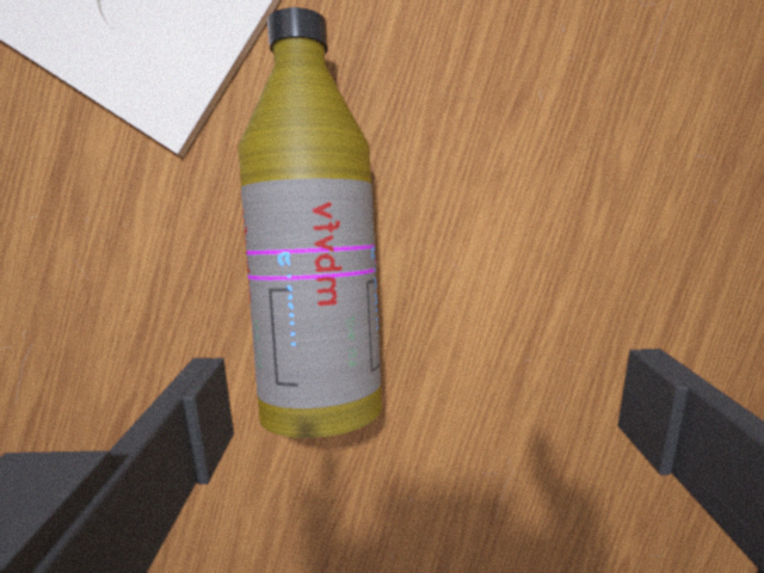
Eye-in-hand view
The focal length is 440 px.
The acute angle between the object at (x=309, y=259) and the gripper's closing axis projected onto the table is 89°.
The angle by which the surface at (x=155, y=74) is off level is 0°.
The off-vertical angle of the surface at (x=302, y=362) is 82°.
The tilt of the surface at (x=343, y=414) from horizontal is 23°.
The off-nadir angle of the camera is 7°.
